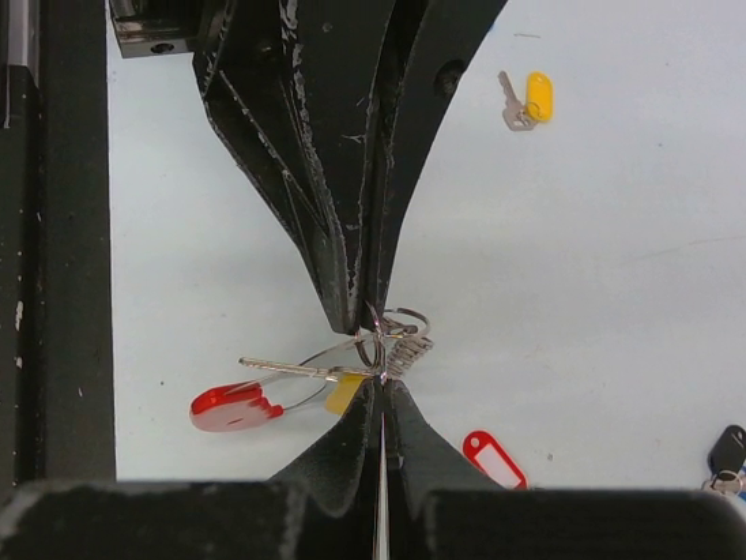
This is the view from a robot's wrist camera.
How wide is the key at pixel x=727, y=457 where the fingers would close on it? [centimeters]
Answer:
Probably around 2.4 centimeters.
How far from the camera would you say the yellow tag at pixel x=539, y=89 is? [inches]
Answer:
Looks like 16.4 inches.
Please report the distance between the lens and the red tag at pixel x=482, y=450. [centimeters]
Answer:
Depth: 32.1 centimeters.
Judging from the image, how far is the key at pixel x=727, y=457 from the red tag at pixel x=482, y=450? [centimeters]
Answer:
Just about 18.8 centimeters.
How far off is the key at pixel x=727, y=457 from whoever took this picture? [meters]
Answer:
The camera is 0.369 meters from the key at pixel x=727, y=457.
